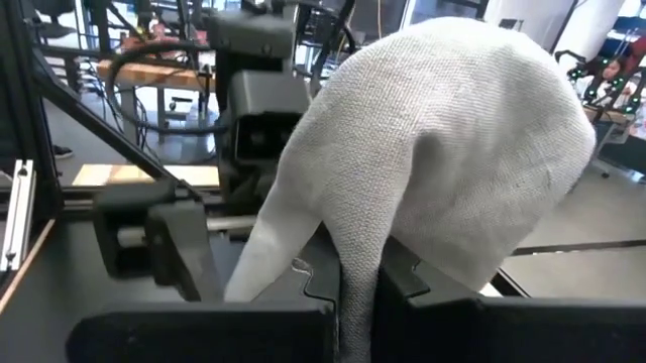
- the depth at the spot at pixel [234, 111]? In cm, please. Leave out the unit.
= 18.3
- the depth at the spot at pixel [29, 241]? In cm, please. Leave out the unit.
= 47.4
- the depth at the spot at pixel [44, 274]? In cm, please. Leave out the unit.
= 43.0
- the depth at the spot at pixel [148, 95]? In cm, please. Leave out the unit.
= 272.4
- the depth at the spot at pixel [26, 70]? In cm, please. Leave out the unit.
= 42.0
